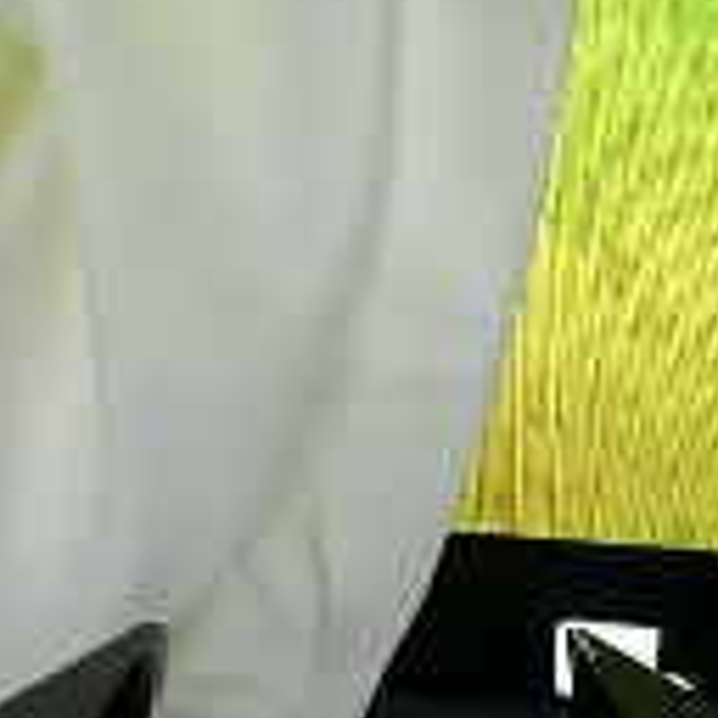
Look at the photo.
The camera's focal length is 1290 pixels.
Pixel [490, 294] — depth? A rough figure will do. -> about 26 centimeters
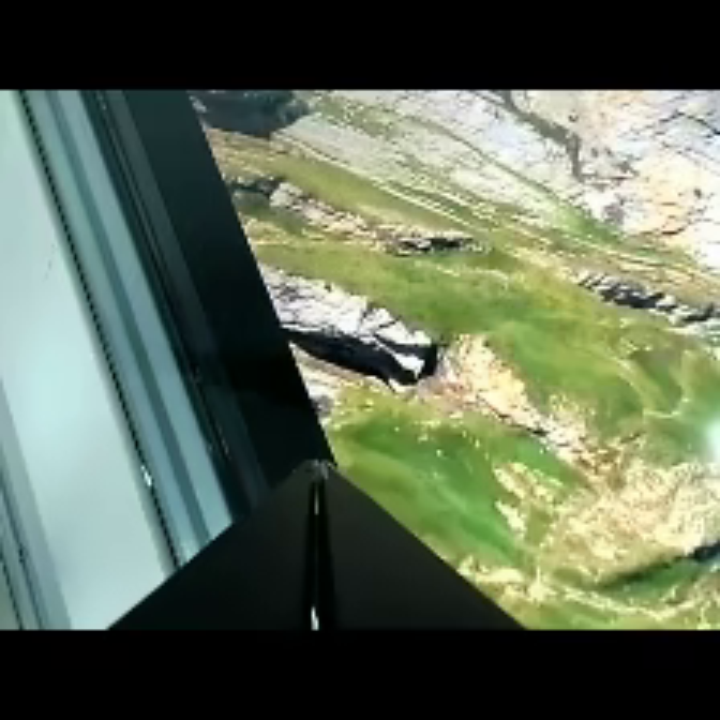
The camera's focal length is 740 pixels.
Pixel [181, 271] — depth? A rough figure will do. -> about 46 centimeters
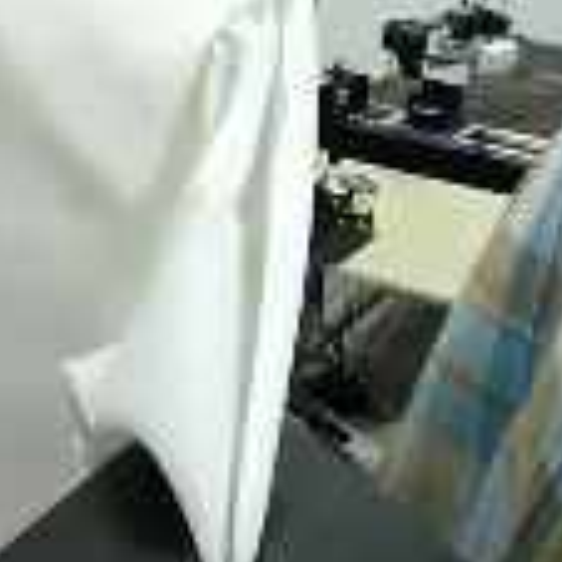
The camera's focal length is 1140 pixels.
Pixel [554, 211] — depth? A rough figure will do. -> about 40 centimeters
